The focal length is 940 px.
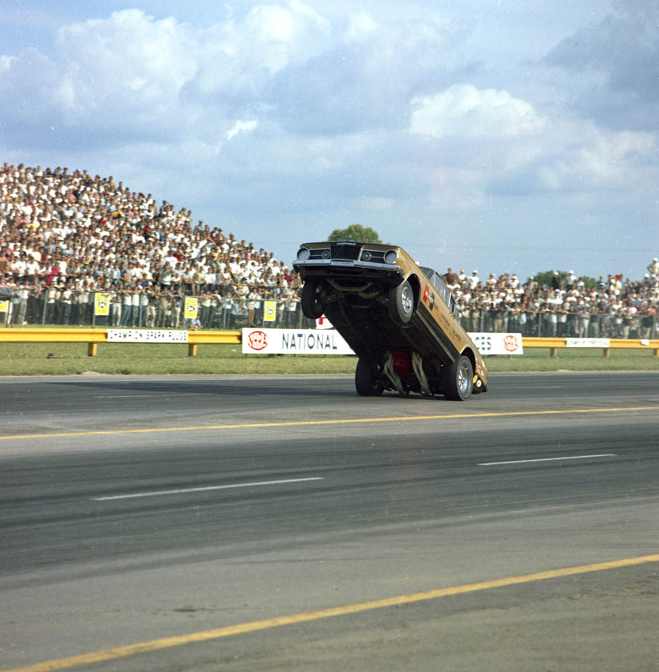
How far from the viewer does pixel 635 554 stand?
636cm

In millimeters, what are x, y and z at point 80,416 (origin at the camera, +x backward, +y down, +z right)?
(-13516, 1161, -3591)

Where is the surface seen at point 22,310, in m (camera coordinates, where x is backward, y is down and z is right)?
(-30.70, -0.82, -10.06)

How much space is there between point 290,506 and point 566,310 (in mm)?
33713

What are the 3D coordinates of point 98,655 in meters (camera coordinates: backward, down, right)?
(-4.14, 1.41, -1.02)

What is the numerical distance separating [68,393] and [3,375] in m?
4.55

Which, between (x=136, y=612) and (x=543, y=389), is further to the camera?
(x=543, y=389)

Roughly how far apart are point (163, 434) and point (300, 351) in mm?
18256

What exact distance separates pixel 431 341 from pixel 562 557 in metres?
10.6

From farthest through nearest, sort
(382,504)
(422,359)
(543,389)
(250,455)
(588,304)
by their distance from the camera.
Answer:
1. (588,304)
2. (543,389)
3. (422,359)
4. (250,455)
5. (382,504)

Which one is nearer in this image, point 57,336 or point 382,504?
point 382,504

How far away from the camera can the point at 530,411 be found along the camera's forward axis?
16.8 m

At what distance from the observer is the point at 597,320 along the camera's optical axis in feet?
131

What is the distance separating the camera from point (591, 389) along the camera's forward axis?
23.2m

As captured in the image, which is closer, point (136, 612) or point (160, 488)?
point (136, 612)

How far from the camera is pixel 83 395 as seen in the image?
16.8 metres

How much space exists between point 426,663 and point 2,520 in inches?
150

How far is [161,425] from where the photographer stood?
41.8ft

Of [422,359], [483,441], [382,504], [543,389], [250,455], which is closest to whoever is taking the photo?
[382,504]

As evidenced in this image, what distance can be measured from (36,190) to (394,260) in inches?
844

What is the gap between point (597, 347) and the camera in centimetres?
3884

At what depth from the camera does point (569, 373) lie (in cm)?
3086

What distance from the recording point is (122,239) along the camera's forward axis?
109ft
